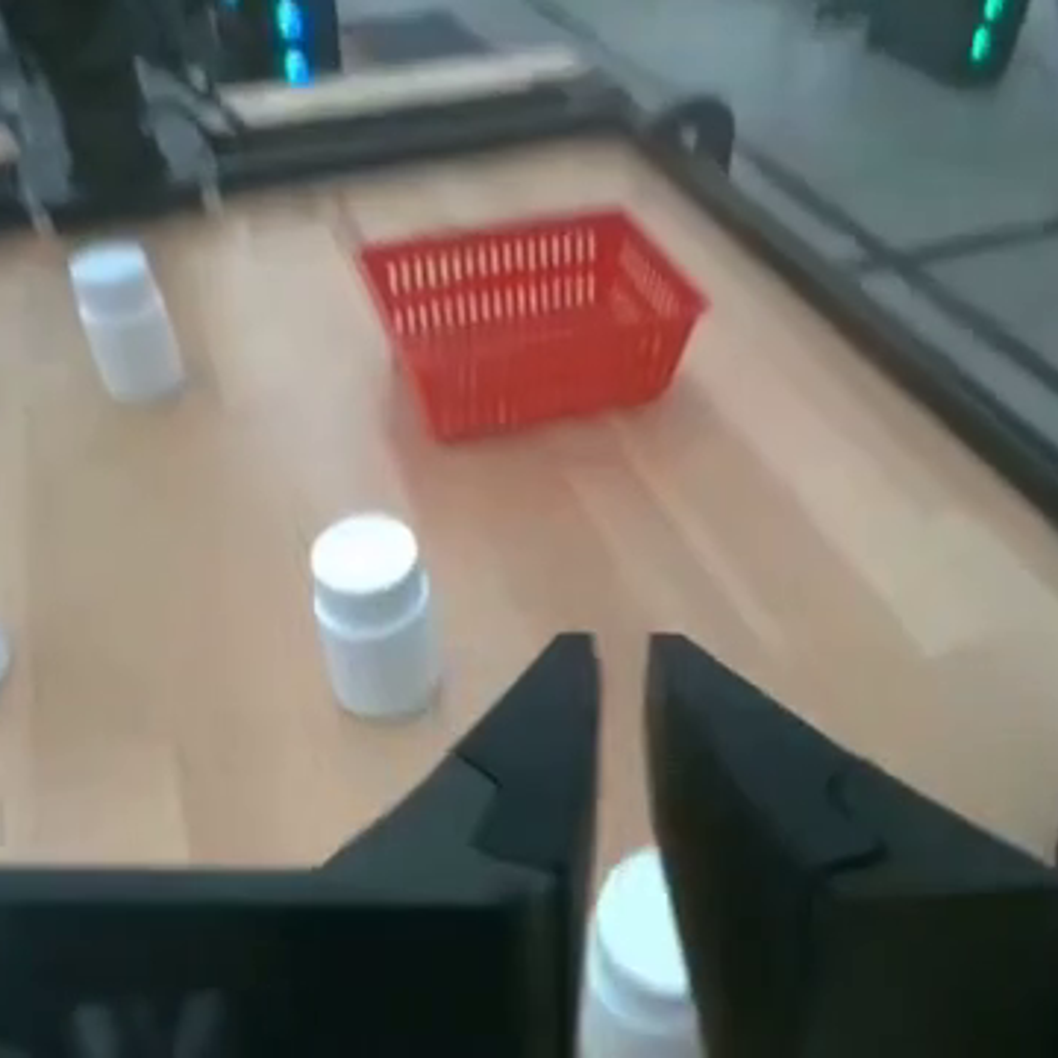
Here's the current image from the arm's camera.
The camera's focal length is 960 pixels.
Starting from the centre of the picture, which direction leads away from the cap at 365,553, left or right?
Right.
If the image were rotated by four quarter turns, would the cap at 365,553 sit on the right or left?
Left.
